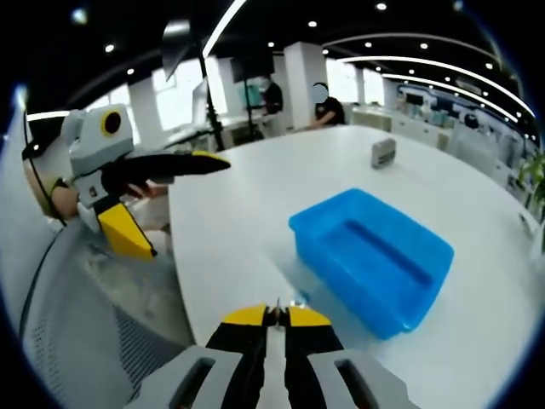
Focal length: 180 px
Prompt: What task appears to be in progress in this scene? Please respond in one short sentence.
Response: Grippers appear to be in use for a manipulation task at a table, although no object is clearly being grasped.

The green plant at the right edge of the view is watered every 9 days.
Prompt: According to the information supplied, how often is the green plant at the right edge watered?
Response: The plant is watered every 9 days.

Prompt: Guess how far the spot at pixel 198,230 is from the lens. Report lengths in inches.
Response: 11.4 in

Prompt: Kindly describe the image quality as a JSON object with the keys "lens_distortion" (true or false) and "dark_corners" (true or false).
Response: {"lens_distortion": true, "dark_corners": true}

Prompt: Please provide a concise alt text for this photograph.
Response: A wide-angle view from a gripper shows a blue plastic tray on a white table in an office, with another gripper at the left.

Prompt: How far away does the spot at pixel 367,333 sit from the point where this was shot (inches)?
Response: 5.2 in

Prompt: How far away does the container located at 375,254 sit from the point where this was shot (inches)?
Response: 8.0 in

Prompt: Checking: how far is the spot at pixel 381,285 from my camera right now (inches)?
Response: 6.6 in

